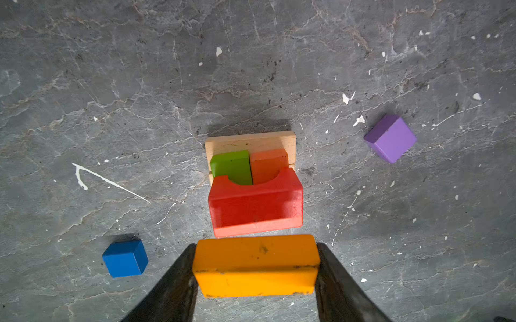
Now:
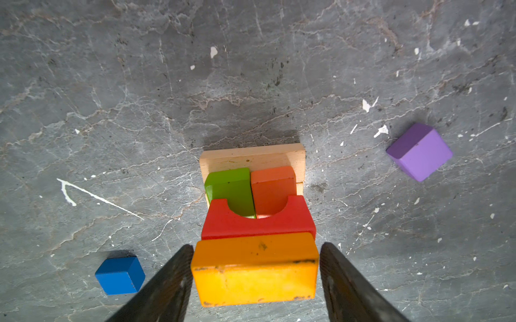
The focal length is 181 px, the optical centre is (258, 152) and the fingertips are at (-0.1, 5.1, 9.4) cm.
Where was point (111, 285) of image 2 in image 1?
[117, 266]
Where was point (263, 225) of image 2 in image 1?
[260, 189]
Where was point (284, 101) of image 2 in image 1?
[277, 93]
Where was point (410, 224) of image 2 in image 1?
[388, 205]
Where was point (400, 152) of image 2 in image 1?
[374, 137]
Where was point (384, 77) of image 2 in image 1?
[359, 75]
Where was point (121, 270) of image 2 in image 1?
[127, 251]
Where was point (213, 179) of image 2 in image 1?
[217, 159]
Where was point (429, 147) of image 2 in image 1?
[397, 133]
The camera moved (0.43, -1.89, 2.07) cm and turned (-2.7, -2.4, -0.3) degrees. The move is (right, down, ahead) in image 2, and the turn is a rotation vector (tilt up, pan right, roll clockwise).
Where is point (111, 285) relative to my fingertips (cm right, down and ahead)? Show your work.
In image 1: (117, 266)
Lens distortion: small
Without the rotation = (117, 266) rotated by (2.7, 2.4, 0.3) degrees = (132, 251)
Disparity in y = 251 − 285 = -34 px
Pixels from centre = 251 − 152 = 99 px
Depth = (focal length × move down − pixels from centre × move ahead) / disparity = (181 × (-1.89) − 99 × 2.07) / (-34) = (-342.09 − 204.93) / (-34) = -547.02 / (-34) = 16.1 cm
Right of the camera ≈ -13.0 cm
Down from the camera ≈ 11.1 cm
Offset = (right, down, depth) − fingertips = (-13.0, 11.1, 16.1) − (-0.1, 5.1, 9.4) = (-12.9, 6.0, 6.7) cm
Between the fingers? no
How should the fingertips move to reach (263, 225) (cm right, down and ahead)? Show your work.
In image 1: (260, 189)
Lens distortion: small
Without the rotation = (260, 189) rotated by (2.7, 2.4, 0.3) degrees = (267, 180)
Disparity in y = 180 − 225 = -45 px
Pixels from centre = 180 − 152 = 28 px
Depth = (focal length × move down − pixels from centre × move ahead) / disparity = (181 × (-1.89) − 28 × 2.07) / (-45) = (-342.09 − 57.96) / (-45) = -400.05 / (-45) = 8.9 cm
Right of the camera ≈ 0.3 cm
Down from the camera ≈ 3.4 cm
Offset = (right, down, depth) − fingertips = (0.3, 3.4, 8.9) − (-0.1, 5.1, 9.4) = (0.4, -1.7, -0.5) cm
Between the fingers? maybe
